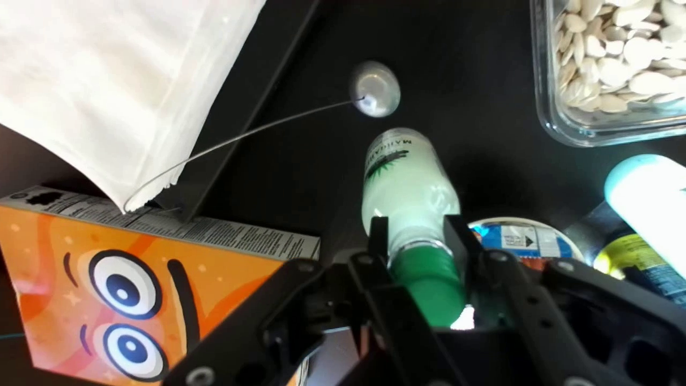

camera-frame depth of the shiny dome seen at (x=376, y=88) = 273 mm
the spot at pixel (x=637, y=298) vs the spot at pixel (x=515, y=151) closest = the spot at pixel (x=637, y=298)
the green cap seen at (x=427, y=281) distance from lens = 131 mm
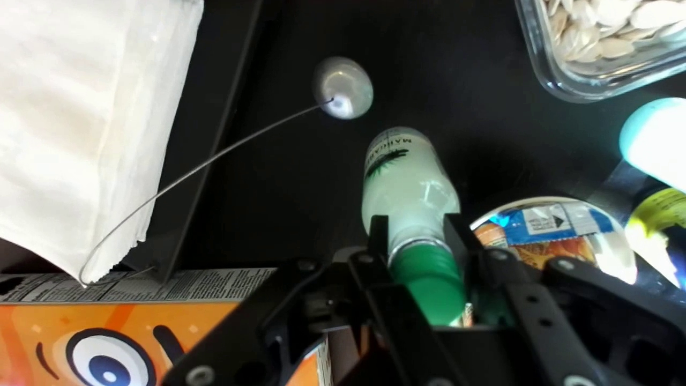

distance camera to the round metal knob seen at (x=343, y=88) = 241 mm
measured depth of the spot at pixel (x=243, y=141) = 282 mm
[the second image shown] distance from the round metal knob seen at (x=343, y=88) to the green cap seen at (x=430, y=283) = 147 mm
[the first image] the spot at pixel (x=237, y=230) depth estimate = 347 mm
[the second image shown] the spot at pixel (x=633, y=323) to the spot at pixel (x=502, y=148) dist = 186 mm
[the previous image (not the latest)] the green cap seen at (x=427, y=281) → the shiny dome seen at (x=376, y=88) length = 175 mm
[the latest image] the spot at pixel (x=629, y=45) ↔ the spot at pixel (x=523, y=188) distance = 97 mm
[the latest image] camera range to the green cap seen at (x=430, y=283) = 132 mm
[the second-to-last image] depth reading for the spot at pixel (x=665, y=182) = 246 mm
